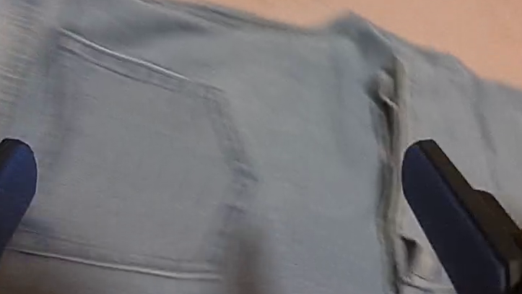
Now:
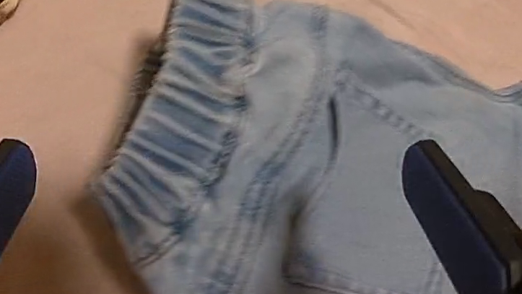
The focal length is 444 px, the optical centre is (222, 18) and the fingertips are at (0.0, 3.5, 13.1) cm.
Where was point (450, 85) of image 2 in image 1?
[233, 31]
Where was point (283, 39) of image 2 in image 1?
out of view
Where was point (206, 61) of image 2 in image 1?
out of view
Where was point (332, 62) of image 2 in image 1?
[49, 30]
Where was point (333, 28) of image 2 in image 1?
out of view
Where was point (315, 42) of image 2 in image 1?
[24, 14]
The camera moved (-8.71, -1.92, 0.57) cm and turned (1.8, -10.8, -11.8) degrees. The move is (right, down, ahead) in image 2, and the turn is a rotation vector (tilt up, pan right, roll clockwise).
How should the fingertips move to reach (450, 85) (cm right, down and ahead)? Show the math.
Match in image 1: (233, 31)
Lens distortion: too large to triangulate
Estimated depth ≈ 24.2 cm
Right of the camera ≈ 13.9 cm
Down from the camera ≈ 4.1 cm
From the fingertips = (right, down, depth) − fingertips = (13.9, 4.1, 24.2) − (0.0, 3.5, 13.1) = (13.9, 0.6, 11.1) cm
Between the fingers? no
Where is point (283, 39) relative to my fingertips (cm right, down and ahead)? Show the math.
Match in image 1: out of view, so can't triangulate
Estimated depth ≈ 16.8 cm
Right of the camera = (x − centre x) × depth / focal length = (283 − 222) × 16.8 / 444 = 2.3 cm
Down from the camera = (y − centre y) × depth / focal length = (39 − 18) × 16.8 / 444 = 0.8 cm
From the fingertips = (right, down, depth) − fingertips = (2.3, 0.8, 16.8) − (0.0, 3.5, 13.1) = (2.3, -2.7, 3.7) cm
Between the fingers? no
